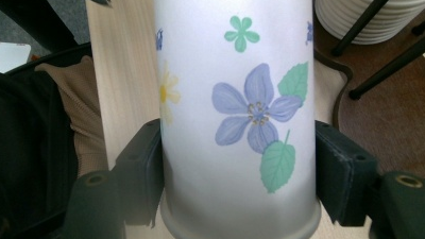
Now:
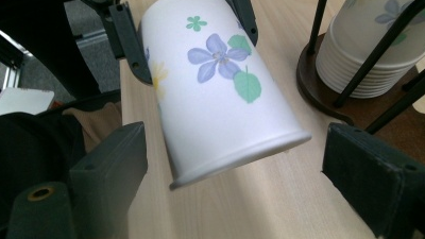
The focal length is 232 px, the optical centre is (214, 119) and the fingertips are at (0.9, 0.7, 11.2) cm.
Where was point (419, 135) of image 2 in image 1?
[423, 85]
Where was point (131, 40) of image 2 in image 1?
out of view
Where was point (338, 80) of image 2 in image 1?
[339, 22]
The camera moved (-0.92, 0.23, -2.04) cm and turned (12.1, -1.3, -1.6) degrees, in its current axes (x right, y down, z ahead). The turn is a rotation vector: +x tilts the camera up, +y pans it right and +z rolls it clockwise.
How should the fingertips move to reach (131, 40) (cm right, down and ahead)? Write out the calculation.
Same point in image 1: out of view, so can't triangulate
Depth ≈ 9.5 cm
Right of the camera = (x - centre x) · depth / focal length = (131 - 214) · 9.5 / 232 = -3.4 cm
Down from the camera = (y - centre y) · depth / focal length = (40 - 119) · 9.5 / 232 = -3.2 cm
Offset = (right, down, depth) - fingertips = (-3.4, -3.2, 9.5) - (0.9, 0.7, 11.2) = (-4.3, -3.9, -1.7) cm
Between the fingers? no
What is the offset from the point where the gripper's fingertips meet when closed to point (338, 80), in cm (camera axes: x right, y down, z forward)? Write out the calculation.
Same point in image 1: (339, 22)
Lens distortion: small
Corrected for the turn = (339, 22) rotated by (-12.1, 1.3, 1.6) degrees = (340, 78)
Shift in x = 340 - 338 = 2 px, too small to triangulate
Depth ≈ 20.2 cm
Right of the camera = (x - centre x) · depth / focal length = (338 - 214) · 20.2 / 232 = 10.8 cm
Down from the camera = (y - centre y) · depth / focal length = (80 - 119) · 20.2 / 232 = -3.4 cm
Offset = (right, down, depth) - fingertips = (10.8, -3.4, 20.2) - (0.9, 0.7, 11.2) = (9.9, -4.1, 9.0) cm
Between the fingers? no
